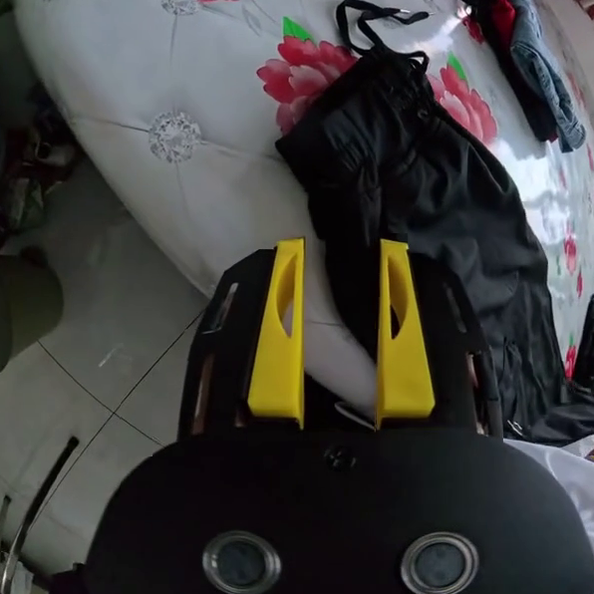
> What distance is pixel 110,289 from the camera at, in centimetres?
83.4 cm
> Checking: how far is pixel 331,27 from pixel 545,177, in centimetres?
55.2 cm
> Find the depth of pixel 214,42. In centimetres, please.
15.1 cm
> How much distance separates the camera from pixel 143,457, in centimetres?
90.9 cm
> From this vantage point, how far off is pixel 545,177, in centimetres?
40.4 cm
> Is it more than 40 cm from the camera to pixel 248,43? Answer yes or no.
no
